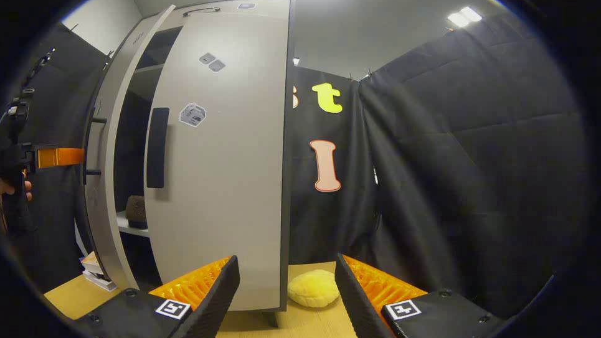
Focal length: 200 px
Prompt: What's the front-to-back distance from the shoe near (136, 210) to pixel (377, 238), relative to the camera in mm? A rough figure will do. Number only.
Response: 782

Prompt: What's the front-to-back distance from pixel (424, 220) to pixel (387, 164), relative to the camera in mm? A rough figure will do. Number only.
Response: 313

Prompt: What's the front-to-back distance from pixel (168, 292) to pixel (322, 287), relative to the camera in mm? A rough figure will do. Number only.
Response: 567

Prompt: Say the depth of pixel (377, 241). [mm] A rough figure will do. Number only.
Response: 1131

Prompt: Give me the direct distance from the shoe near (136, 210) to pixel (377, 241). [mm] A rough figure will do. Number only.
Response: 1249

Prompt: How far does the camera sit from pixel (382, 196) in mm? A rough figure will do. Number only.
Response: 1168

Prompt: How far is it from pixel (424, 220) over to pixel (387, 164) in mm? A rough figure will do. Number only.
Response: 453

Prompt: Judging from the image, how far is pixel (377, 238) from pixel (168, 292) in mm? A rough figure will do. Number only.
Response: 1275

